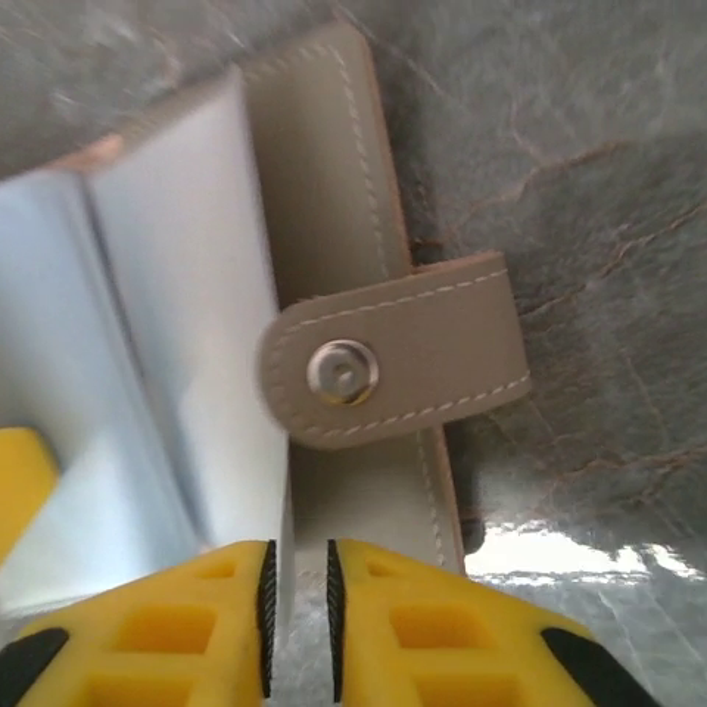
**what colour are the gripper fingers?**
Yellow with black pads

**How wide is the strap located at (429,354) where the fingers would close on it?**
0.023 meters

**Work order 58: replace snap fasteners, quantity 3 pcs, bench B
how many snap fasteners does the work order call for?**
Work order 58 calls for 3 pcs.

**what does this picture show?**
A yellow gripper's fingers in front of an open, stitched leather-look case or cover with a snap strap, on a marbled surface.

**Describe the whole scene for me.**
A taupe, leather-look item with light stitching lies open on a dark grey, marble-patterned surface, its snap strap sticking out to the right. Pale, blurry sheets or flaps sit on its left side, with a yellow object at the left edge. Two yellow gripper fingers with black ridged pads come in from the bottom.

**What would a ruler say the strap located at (429,354) is, lengthwise?**
0.040 meters

